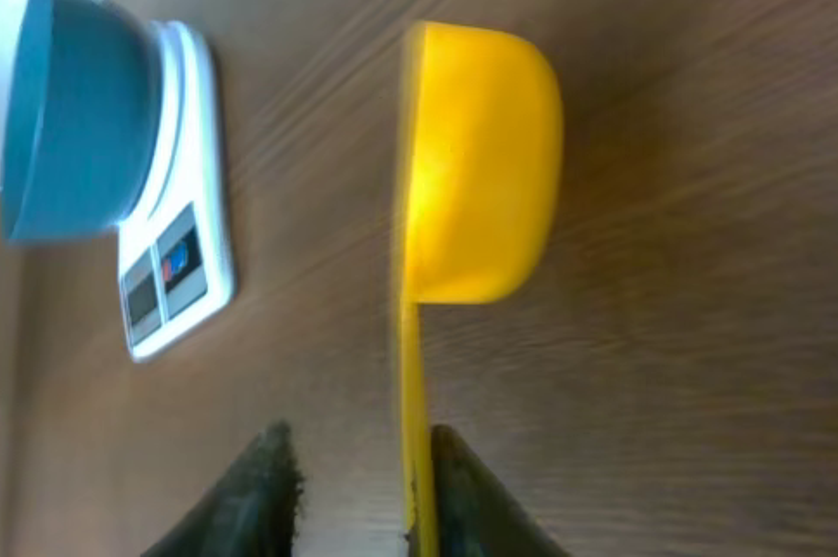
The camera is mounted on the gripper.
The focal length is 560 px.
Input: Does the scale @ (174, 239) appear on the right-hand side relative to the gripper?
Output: no
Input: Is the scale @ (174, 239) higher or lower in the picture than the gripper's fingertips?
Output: higher
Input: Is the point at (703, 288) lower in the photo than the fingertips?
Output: no
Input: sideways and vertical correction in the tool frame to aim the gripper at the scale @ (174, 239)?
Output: 4.7 in to the left, 2.8 in down
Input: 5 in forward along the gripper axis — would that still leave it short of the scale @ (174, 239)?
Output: yes
